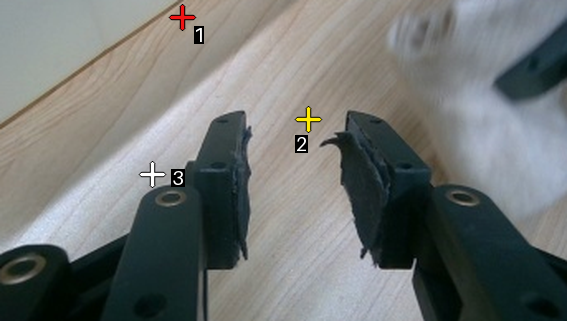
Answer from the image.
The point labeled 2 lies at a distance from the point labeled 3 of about 7.6 centimetres.
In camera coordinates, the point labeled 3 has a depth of 15.1 centimetres.
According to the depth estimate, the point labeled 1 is 18.3 centimetres from the camera.
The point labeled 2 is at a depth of 17.5 centimetres.
